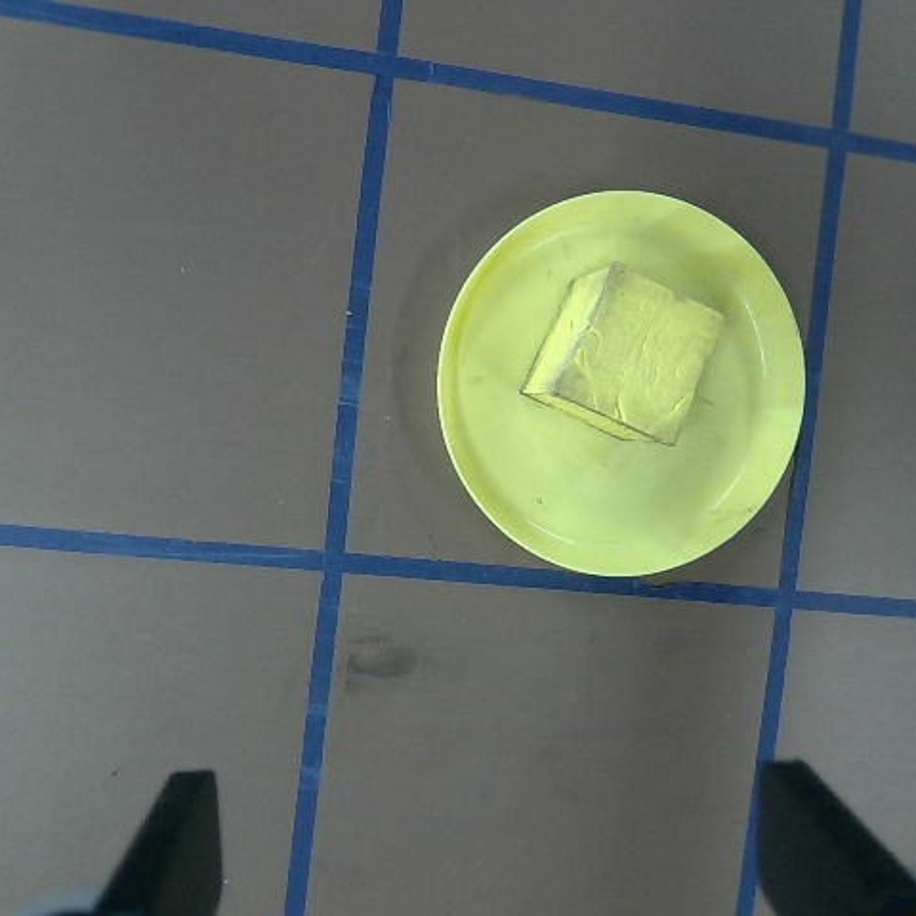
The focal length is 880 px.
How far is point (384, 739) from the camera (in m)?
0.434
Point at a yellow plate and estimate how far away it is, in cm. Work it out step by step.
Position in the image: (590, 500)
Opposite edges: (597, 574), (644, 193)
Size in the image = √((644 − 597)² + (574 − 193)²) = 384 px
Physical size ≈ 18.4 cm
Depth = focal length × physical size / size in the image = 880 × 18.4 / 384 = 42.2 cm
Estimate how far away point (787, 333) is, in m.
0.436
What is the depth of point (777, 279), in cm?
45.0
